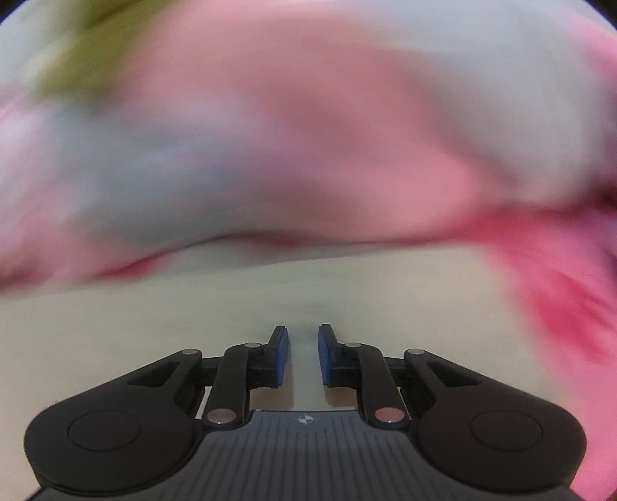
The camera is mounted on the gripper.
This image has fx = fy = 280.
**Question:** Need depth of the spot at pixel [400, 24] from the camera.
**Answer:** 123 mm

**Question:** Tell me which of the spot at pixel [168, 239] and the spot at pixel [429, 301] sits nearer to the lens.
**Answer:** the spot at pixel [429, 301]

**Question:** What's the straight distance from the spot at pixel [429, 301] over to the spot at pixel [536, 256]?
**Answer:** 112 mm

**Question:** Has the spot at pixel [146, 383] got more than 200 mm of space between it and the camera? True or false?
**Answer:** false

**Question:** Distance of the spot at pixel [79, 311] from the lens?
**Answer:** 173 mm

